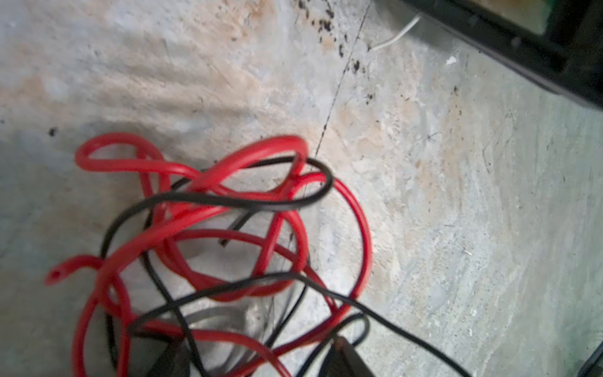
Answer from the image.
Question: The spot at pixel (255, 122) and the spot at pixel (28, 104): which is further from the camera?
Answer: the spot at pixel (255, 122)

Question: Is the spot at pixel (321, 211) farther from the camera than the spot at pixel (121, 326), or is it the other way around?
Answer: the spot at pixel (321, 211)

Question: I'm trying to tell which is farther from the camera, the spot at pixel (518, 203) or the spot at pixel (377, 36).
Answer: the spot at pixel (518, 203)

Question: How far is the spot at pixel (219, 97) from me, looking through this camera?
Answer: 98 mm

